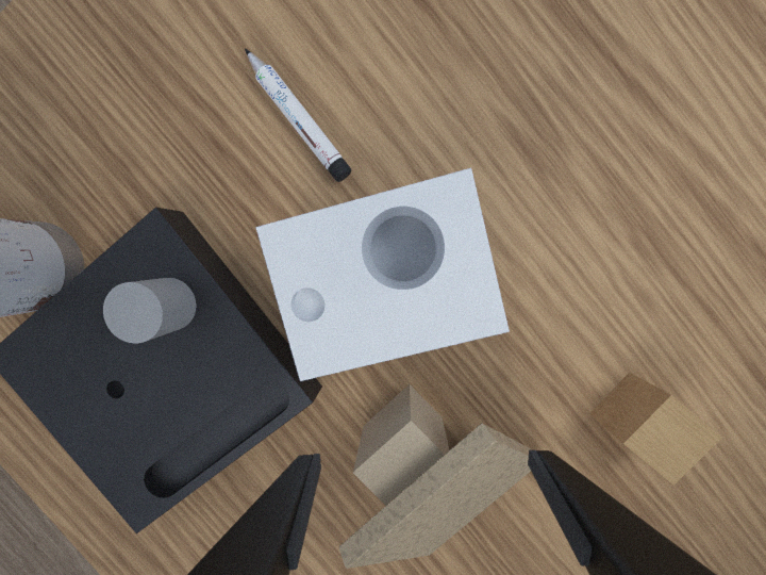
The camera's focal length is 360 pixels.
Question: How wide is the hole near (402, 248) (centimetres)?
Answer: 4.0

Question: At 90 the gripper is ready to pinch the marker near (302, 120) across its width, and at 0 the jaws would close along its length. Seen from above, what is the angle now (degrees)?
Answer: 53

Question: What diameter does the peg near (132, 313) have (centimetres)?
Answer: 3.3

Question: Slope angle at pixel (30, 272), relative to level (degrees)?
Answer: 90

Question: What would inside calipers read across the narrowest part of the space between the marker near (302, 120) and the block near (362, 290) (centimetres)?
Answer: 2.3

